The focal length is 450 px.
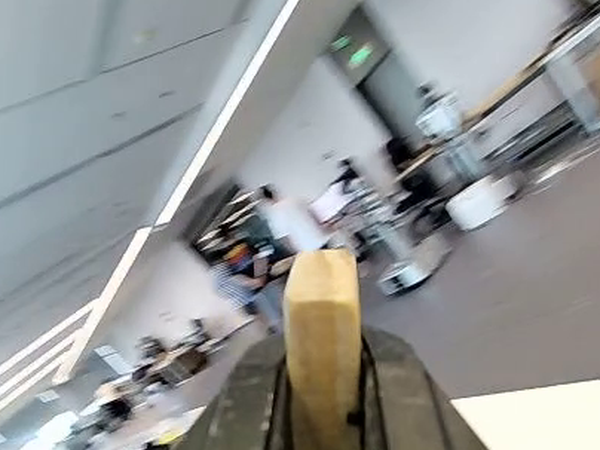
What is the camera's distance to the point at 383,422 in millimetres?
63

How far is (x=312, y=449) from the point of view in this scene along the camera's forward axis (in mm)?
77

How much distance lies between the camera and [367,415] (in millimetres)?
69

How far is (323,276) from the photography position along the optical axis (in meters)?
0.08

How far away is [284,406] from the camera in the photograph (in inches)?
2.85

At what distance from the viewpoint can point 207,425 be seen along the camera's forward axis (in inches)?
2.72

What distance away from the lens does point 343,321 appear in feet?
0.25

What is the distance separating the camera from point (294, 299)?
76 millimetres
